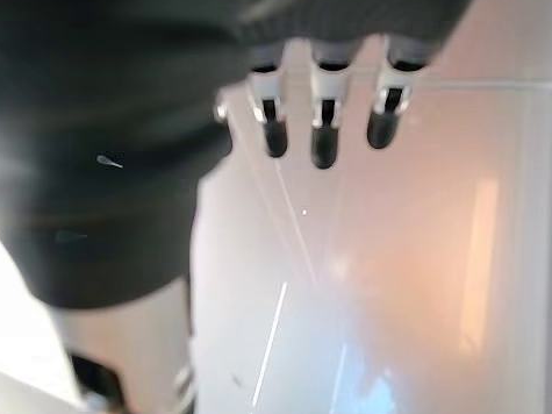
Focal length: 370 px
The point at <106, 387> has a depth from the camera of 7 cm.
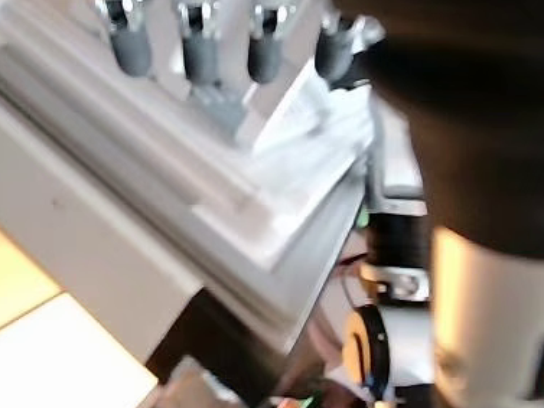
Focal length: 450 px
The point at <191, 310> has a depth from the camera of 16 cm.
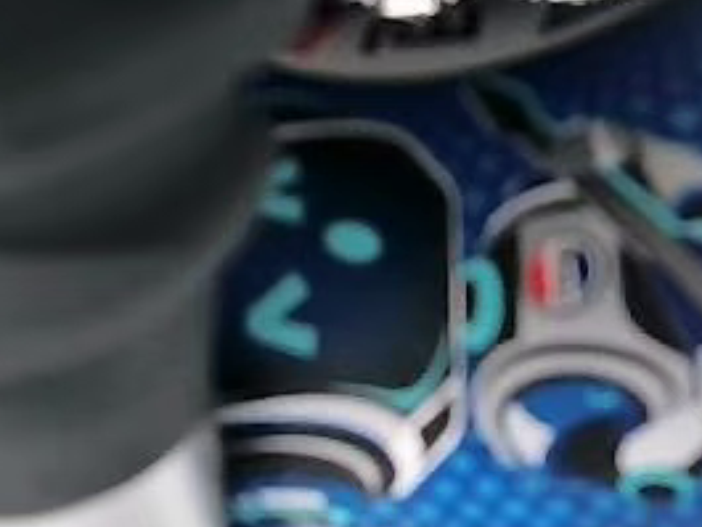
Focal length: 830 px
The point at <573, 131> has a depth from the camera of 7 cm.
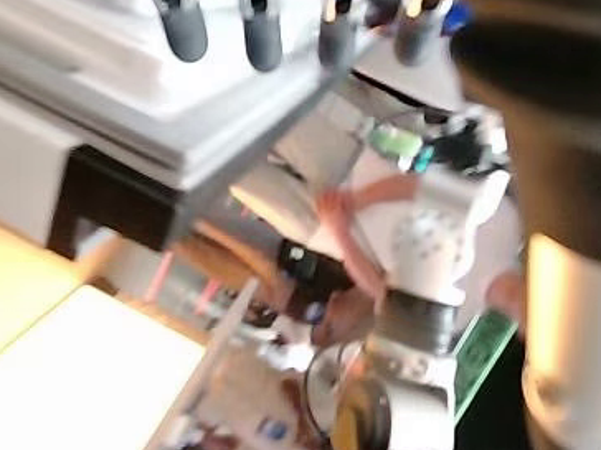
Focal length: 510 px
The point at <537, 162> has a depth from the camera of 8 cm.
